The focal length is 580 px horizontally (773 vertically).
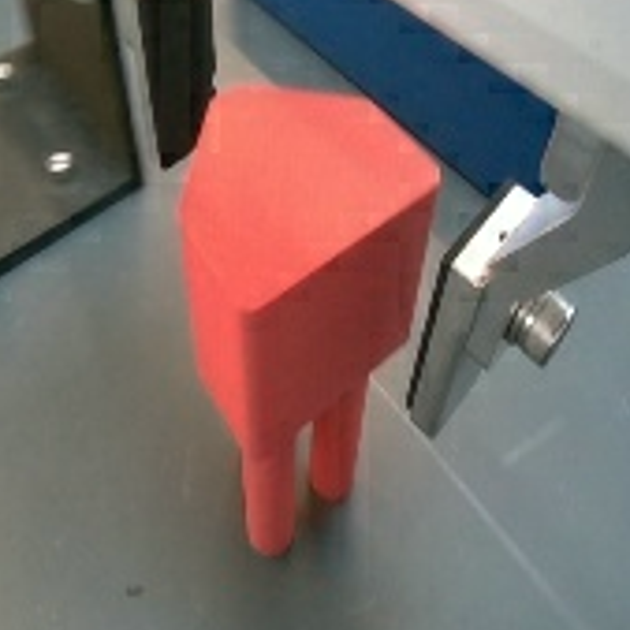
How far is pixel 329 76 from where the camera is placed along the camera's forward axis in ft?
1.085

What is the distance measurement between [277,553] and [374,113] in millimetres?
109

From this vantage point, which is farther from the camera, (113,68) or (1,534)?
(113,68)

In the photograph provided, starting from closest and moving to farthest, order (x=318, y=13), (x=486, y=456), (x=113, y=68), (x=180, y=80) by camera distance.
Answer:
(x=180, y=80) → (x=486, y=456) → (x=113, y=68) → (x=318, y=13)

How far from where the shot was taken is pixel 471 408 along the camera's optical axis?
222mm

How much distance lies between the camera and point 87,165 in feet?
0.902

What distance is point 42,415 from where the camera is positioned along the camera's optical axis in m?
0.210

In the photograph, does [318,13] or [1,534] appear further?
[318,13]

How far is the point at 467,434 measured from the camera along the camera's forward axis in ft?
0.707

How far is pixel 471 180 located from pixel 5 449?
0.220 m

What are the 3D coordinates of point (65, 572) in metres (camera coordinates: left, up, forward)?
(0.082, -0.063, 0.181)

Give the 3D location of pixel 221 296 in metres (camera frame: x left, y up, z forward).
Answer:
(0.018, 0.003, 0.113)

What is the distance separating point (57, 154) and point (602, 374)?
9.95 inches

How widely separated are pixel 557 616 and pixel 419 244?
0.109 meters

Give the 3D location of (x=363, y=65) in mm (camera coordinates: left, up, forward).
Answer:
(-25, 98, 315)

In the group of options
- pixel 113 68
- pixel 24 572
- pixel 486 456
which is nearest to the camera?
pixel 24 572

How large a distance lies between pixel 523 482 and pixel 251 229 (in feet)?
0.445

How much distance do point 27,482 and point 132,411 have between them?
0.041m

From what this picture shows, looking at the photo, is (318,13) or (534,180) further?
(318,13)

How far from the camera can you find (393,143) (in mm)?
133

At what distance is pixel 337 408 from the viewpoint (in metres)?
0.168

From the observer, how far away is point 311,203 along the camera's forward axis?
122 millimetres

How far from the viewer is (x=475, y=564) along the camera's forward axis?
19.0 cm
